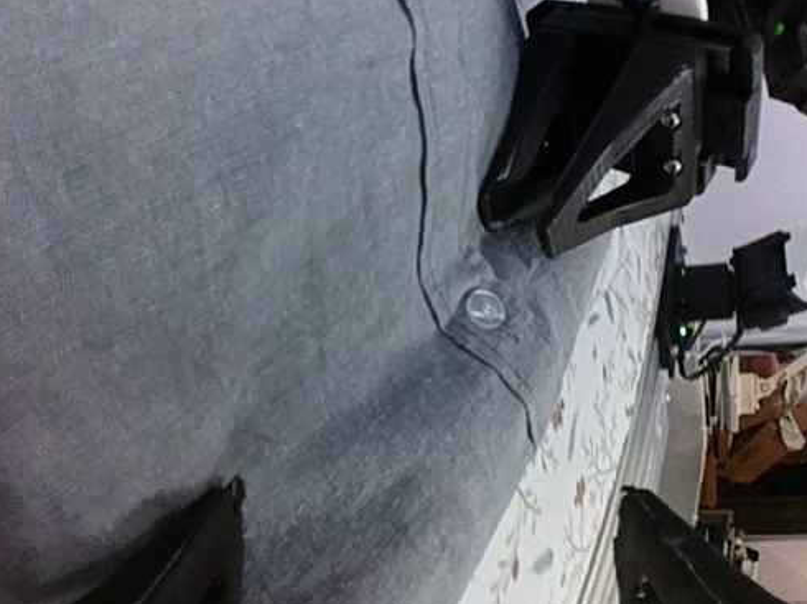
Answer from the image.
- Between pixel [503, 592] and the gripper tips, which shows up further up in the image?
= the gripper tips
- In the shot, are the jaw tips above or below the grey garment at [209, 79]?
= below
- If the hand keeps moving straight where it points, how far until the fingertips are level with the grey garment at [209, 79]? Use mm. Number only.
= 48
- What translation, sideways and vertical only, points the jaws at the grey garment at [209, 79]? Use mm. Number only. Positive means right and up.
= -45, 70
